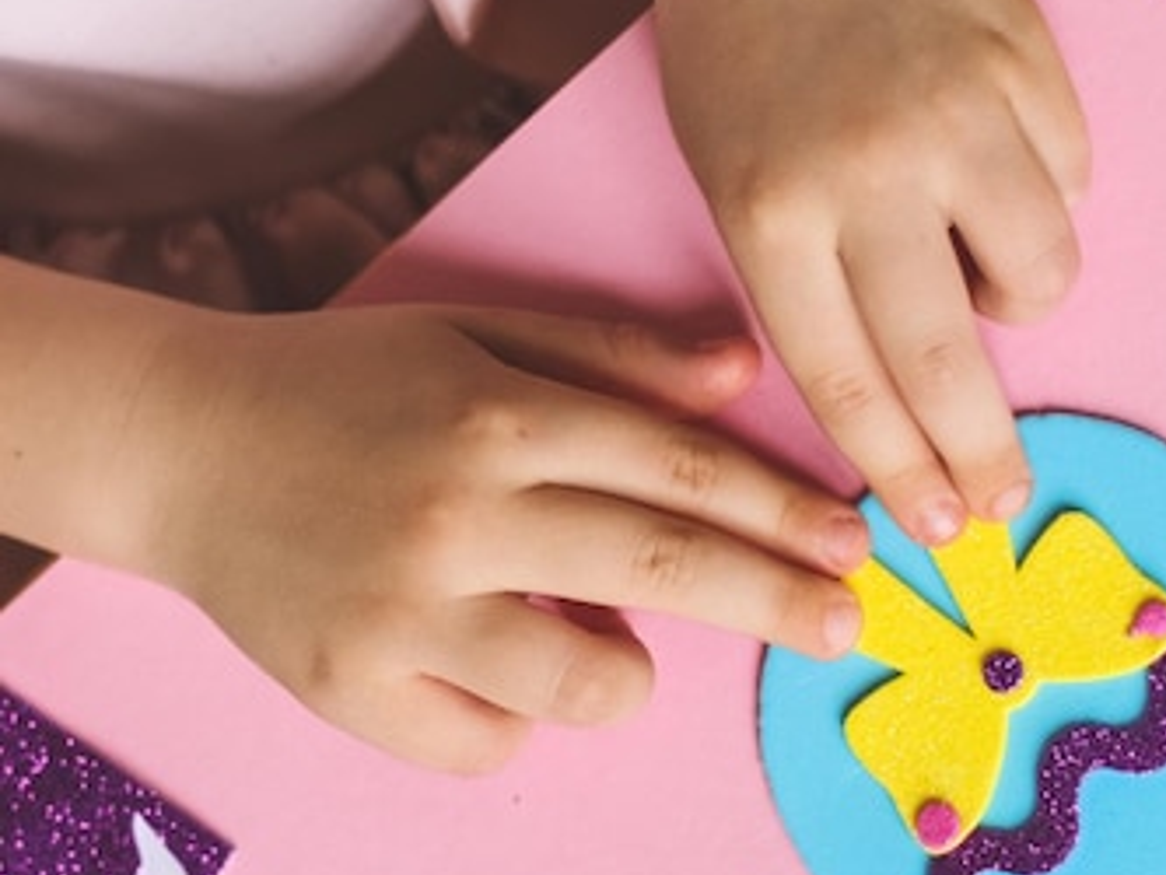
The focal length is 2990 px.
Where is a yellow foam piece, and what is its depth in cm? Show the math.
Position in the image: (1006, 621)
Edge pixels: (863, 764), (1118, 547)
Size in the image = sqrt((1118 - 863)^2 + (764 - 547)^2) = 335 px
Actual size: about 5.5 cm
Distance = focal length * actual size / size in the image = 2990 * 5.5 / 335 = 49.1 cm
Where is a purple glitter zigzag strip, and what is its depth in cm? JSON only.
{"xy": [1090, 757], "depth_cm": 48.6}
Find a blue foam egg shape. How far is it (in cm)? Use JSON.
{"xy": [1160, 834], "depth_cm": 48.4}
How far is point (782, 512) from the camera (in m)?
0.492
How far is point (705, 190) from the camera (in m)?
0.493
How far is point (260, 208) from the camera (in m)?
0.621
